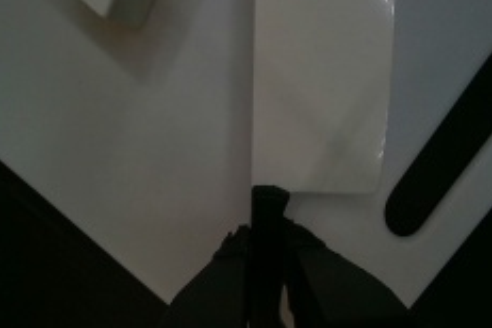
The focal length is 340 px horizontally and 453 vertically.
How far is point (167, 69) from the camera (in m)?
0.157
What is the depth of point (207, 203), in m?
0.170
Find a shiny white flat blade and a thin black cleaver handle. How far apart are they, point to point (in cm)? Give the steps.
Shiny white flat blade: pixel (318, 77), depth ~ 13.4 cm
Thin black cleaver handle: pixel (269, 216), depth ~ 12.8 cm
Offset across the image ~ 4.6 cm
Depth offset = 13.4 - 12.8 = 0.6 cm
Straight-line distance = sqrt(offset across the image**2 + depth offset**2) = sqrt(4.6**2 + 0.6**2) = 4.6 cm
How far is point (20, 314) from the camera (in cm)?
18.5
